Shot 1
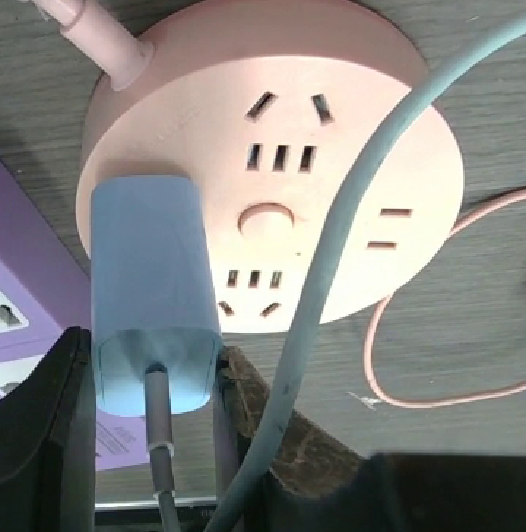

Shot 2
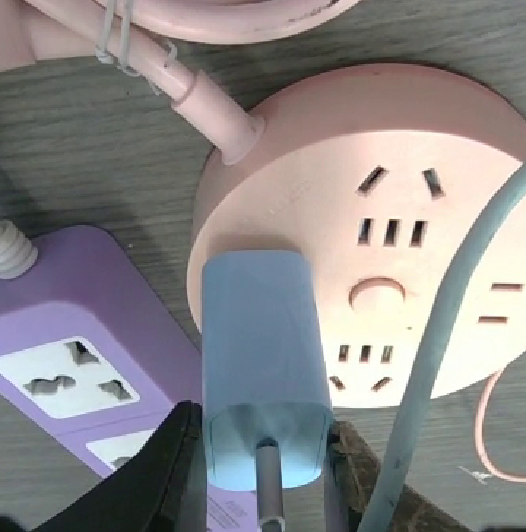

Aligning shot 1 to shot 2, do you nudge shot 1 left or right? Right.
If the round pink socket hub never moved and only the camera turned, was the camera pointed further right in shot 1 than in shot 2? Yes.
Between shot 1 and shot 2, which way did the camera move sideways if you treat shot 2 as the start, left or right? Right.
